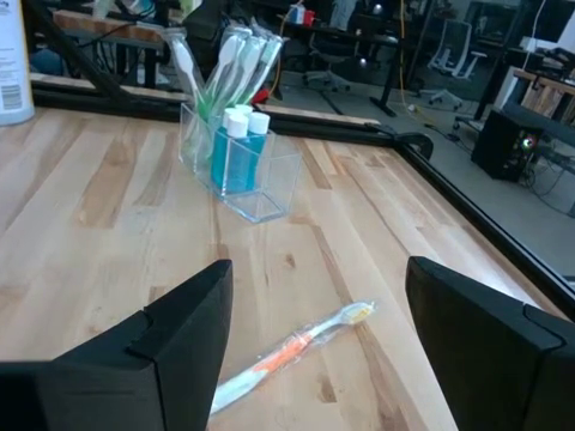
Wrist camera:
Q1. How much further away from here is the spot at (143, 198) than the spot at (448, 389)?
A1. Around 34.4 centimeters

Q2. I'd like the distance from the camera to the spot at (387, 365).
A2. Around 29.6 centimeters

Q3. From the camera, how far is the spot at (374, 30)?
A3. Around 410.8 centimeters

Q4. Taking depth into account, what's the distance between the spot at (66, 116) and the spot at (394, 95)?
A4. Around 492.6 centimeters

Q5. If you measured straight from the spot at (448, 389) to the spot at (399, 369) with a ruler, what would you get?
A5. Around 21.9 centimeters

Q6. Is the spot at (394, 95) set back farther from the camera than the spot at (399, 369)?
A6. Yes

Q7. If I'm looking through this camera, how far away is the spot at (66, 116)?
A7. Around 59.7 centimeters

